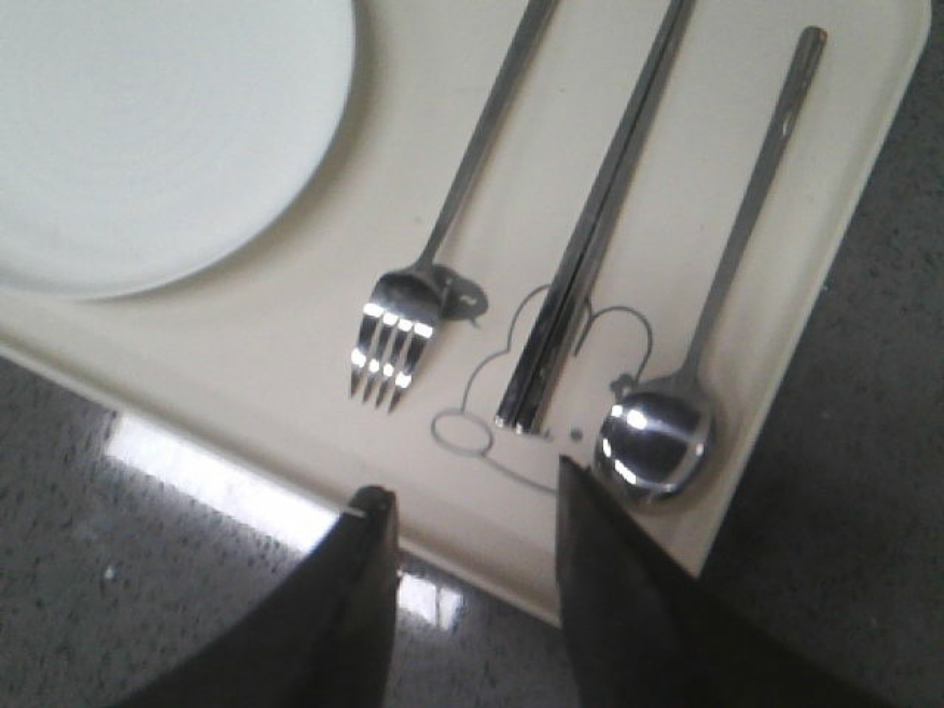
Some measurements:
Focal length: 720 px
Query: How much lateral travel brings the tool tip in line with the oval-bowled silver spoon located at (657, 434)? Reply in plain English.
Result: Seen from the wrist camera, the oval-bowled silver spoon located at (657, 434) is offset from the fingertips by 5.7 centimetres to the right.
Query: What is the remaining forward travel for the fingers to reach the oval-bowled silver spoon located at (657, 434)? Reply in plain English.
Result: The forward offset of the oval-bowled silver spoon located at (657, 434) from the gripper's fingertips along the tool axis is 11.2 centimetres.
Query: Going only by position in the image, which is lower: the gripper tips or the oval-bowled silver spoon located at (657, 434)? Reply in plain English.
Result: The gripper tips are lower in the image.
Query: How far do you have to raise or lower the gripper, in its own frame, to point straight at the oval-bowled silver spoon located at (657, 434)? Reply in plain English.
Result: The gripper's vertical error to the oval-bowled silver spoon located at (657, 434), expressed in its own frame, is 4.1 centimetres down.
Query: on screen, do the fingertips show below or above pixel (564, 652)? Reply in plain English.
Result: The fingertips appear above pixel (564, 652) in the picture.
